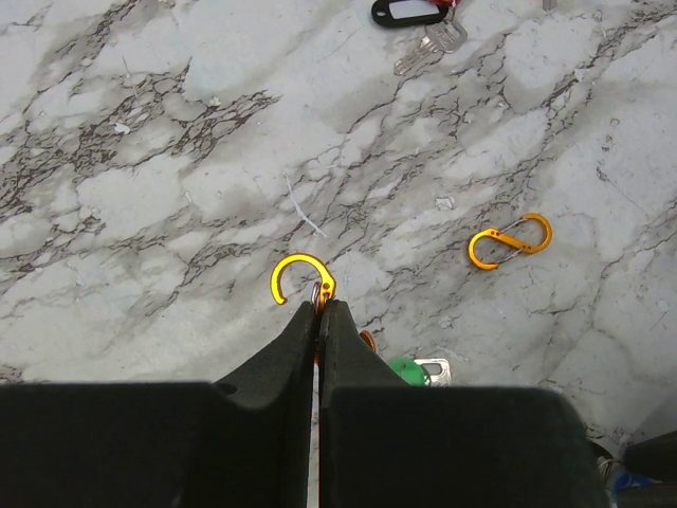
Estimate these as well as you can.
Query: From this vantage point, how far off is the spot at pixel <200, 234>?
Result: 0.232 meters
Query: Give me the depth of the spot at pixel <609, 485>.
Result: 0.224 meters
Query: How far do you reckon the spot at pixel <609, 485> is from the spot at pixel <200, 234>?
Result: 0.265 meters
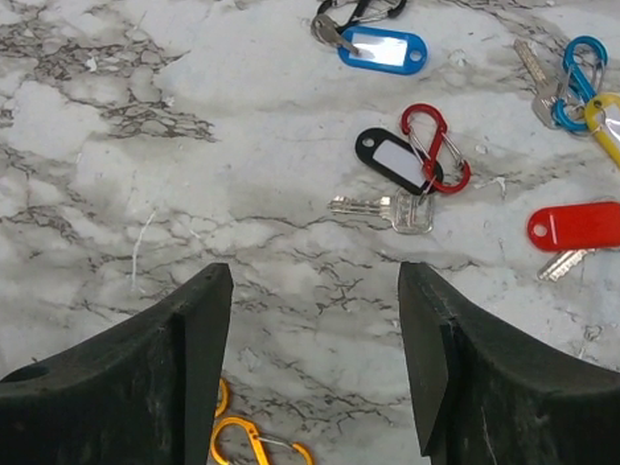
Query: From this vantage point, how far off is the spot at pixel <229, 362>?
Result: 0.259 meters
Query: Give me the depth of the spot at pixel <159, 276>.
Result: 0.273 meters
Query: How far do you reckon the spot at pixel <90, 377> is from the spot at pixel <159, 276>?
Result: 0.206 meters
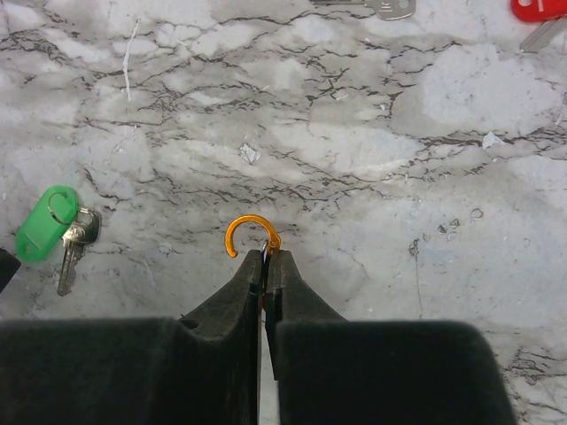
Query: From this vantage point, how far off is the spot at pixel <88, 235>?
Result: 0.192 meters
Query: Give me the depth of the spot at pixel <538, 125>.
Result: 0.172 meters
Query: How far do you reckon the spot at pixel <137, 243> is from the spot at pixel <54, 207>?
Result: 0.050 meters
